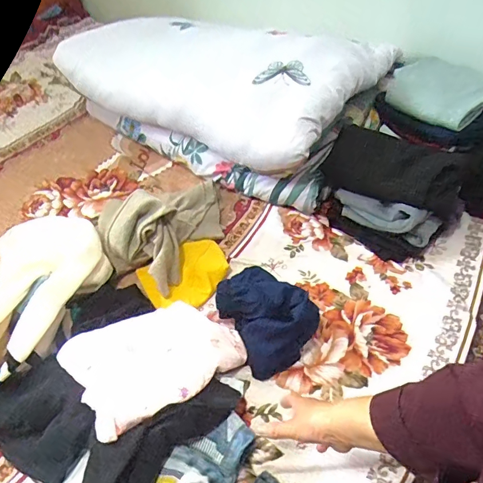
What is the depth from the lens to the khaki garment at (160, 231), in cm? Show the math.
Opposite edges: (98, 234), (223, 234)
Real span across the line of sight ≈ 27.2 cm
Apparent span = 223 - 98 = 125 px
Focal length ≈ 400 px
Distance = focal length · real span / apparent span = 400 · 27.2 / 125 = 87.0 cm
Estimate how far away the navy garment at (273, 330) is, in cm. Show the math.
Opposite edges: (244, 268), (297, 361)
Real span across the line of sight ≈ 19.9 cm
Apparent span = √((297 - 244)² + (361 - 268)²) = 107 px
Distance = focal length · real span / apparent span = 400 · 19.9 / 107 = 74.4 cm
